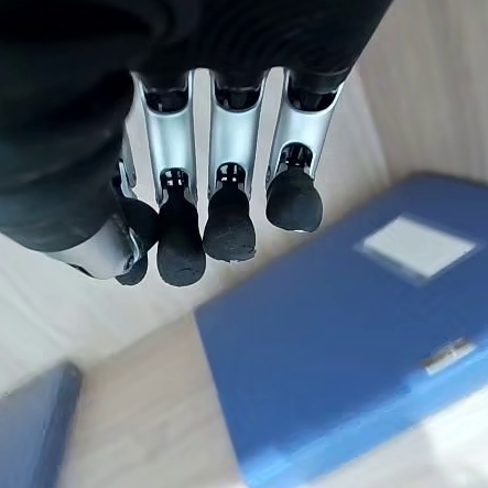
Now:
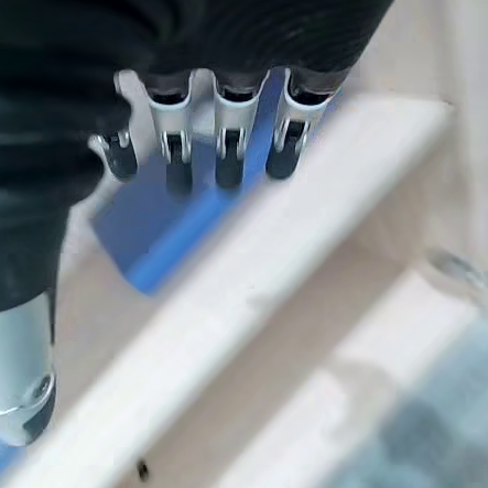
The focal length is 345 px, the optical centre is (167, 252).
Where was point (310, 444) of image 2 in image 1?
out of view
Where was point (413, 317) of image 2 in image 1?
out of view
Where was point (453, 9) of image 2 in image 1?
out of view
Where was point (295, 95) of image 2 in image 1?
on the gripper
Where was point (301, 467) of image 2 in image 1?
out of view
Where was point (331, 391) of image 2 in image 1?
out of view
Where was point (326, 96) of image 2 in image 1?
on the gripper
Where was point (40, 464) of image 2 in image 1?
out of view
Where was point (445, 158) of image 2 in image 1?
out of view
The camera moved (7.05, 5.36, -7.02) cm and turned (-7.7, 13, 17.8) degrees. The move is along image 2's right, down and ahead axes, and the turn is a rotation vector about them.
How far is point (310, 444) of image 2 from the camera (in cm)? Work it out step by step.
In image 1: out of view, so can't triangulate
Depth: about 55.1 cm
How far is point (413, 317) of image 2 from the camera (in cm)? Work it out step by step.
In image 1: out of view, so can't triangulate
Depth: about 55.4 cm
